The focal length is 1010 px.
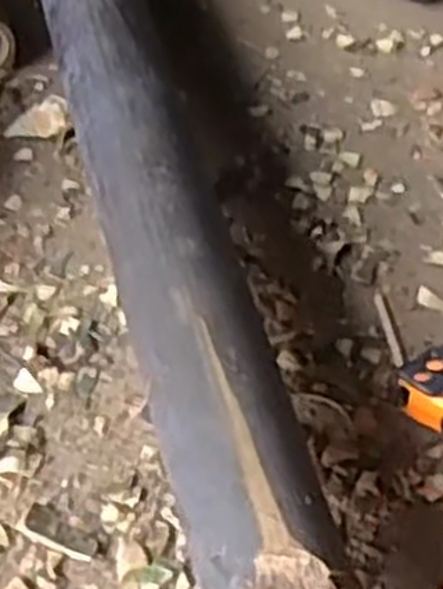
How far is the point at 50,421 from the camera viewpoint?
0.534 metres

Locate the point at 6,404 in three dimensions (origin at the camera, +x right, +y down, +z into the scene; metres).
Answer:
(-0.114, 0.058, 0.537)

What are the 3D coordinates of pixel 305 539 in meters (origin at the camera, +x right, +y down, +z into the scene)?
(0.033, 0.096, 0.401)

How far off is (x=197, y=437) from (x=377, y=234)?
21.7cm

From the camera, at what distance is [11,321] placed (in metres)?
0.567

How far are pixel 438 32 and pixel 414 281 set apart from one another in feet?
0.677

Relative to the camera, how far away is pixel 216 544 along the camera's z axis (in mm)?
407

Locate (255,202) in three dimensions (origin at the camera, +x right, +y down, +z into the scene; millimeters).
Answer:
(21, -56, 611)

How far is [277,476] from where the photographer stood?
0.416m

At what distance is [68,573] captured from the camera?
48.9 centimetres

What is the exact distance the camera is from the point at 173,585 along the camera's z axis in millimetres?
483

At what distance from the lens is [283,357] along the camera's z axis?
551 millimetres

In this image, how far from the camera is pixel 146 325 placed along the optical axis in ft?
1.534

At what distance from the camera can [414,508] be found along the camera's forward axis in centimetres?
50.4

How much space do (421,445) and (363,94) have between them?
25.0cm
